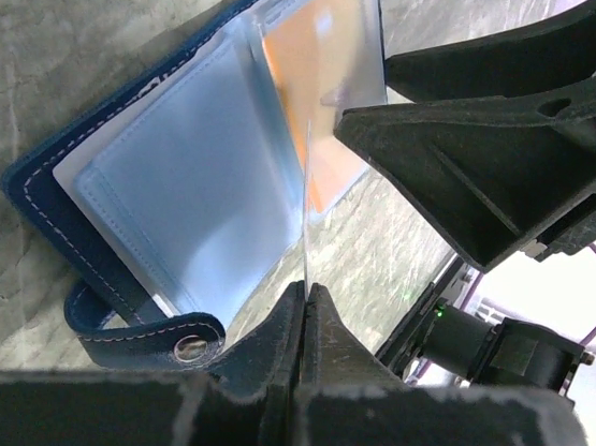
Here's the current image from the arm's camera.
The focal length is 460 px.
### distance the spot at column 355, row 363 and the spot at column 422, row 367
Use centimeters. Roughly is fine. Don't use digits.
forty-seven centimetres

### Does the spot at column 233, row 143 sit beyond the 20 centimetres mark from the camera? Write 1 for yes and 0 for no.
0

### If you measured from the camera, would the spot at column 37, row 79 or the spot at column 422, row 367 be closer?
the spot at column 37, row 79

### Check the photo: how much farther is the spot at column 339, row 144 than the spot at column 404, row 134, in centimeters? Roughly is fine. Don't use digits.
four centimetres

